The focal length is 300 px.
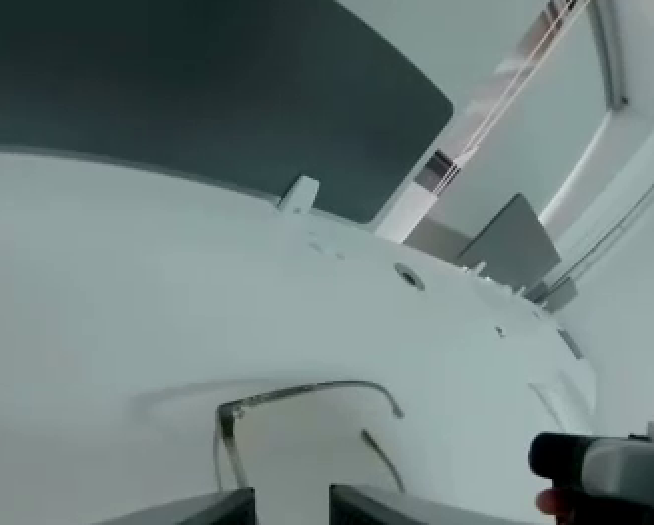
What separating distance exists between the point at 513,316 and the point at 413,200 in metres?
0.48

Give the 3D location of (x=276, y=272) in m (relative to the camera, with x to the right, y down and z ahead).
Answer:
(-0.053, 0.009, 0.314)

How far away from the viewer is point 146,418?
0.13 meters

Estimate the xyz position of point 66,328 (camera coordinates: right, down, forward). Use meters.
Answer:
(-0.162, 0.031, 0.147)

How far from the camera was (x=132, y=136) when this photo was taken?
0.29 meters

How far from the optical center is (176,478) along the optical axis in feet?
0.38

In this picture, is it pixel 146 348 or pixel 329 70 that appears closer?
pixel 146 348

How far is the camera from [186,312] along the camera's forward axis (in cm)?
21.1

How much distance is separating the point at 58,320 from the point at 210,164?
26.4 cm

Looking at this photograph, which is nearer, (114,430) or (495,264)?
(114,430)

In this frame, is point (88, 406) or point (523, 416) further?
point (523, 416)

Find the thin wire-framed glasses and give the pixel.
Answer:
(312, 384)

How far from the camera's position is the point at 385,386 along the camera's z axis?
267 mm

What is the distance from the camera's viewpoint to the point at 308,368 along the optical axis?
233 mm

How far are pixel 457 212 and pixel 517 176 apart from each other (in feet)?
0.93

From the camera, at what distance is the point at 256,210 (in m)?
0.40

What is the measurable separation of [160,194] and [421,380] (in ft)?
1.16

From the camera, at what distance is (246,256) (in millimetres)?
309
